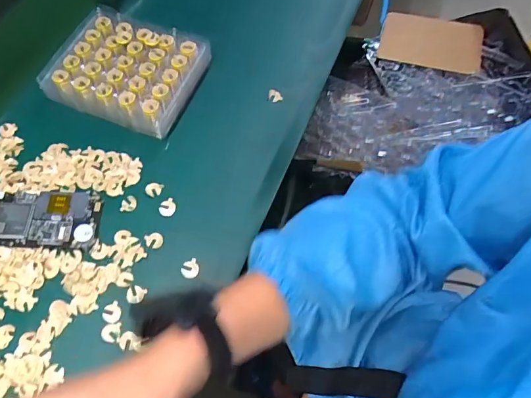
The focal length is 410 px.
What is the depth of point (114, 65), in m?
0.50
